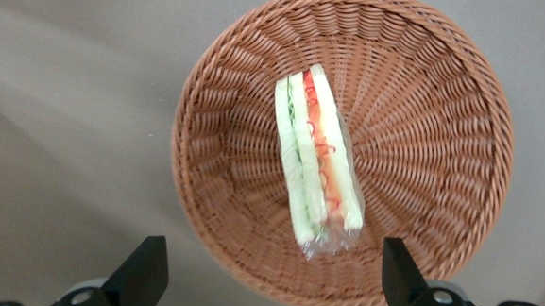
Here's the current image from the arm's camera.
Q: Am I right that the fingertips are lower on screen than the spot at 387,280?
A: No.
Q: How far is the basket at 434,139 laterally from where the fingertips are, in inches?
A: 5.4 inches right.
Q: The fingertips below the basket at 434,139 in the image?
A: Yes.
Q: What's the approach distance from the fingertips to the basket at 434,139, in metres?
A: 0.189 metres.
